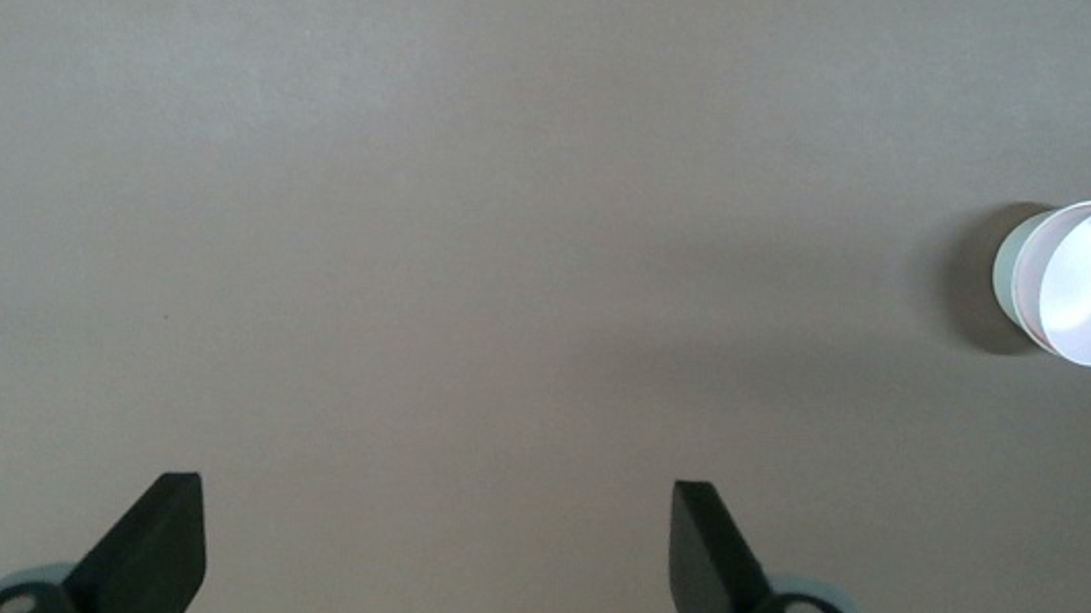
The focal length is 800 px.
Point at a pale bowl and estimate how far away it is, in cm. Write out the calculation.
Position in the image: (1077, 283)
Edge pixels: (1064, 208), (1064, 359)
Size in pixels = 359 - 208 = 151 px
Physical size ≈ 11.0 cm
Distance from the camera = focal length · physical size / size in pixels = 800 · 11.0 / 151 = 58.3 cm
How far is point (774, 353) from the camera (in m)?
0.629
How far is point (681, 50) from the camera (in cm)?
61.3
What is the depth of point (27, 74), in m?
0.638
